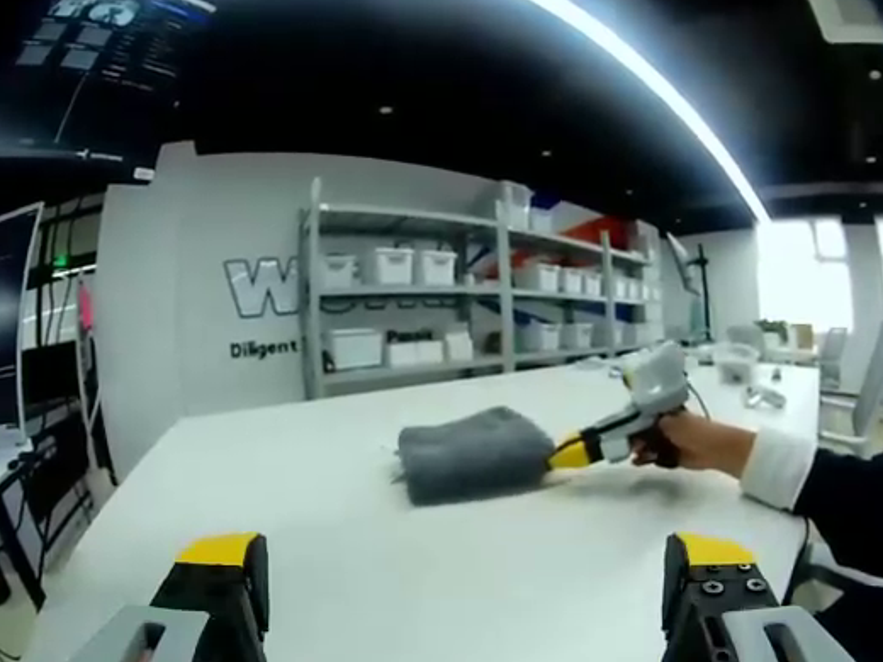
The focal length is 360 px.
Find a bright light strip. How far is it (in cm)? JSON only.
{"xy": [685, 111], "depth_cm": 164.8}
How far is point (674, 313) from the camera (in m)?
5.116
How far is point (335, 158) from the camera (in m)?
2.576
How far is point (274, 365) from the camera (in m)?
2.483
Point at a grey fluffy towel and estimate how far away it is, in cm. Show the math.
Position in the image: (484, 454)
Edges: (405, 472), (549, 439)
Apparent size = sqrt((549 - 405)**2 + (472 - 439)**2) = 148 px
True size ~ 18.3 cm
Distance from the camera = focal length * true size / apparent size = 360 * 18.3 / 148 = 44.5 cm
